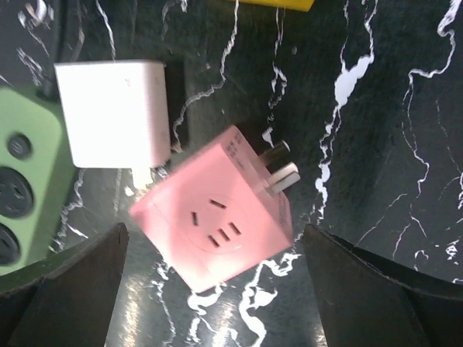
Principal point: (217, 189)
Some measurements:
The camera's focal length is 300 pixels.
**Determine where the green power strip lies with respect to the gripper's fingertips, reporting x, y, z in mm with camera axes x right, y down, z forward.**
-112, -47, 29

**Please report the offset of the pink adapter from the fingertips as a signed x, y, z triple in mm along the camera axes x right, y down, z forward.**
1, -6, -7

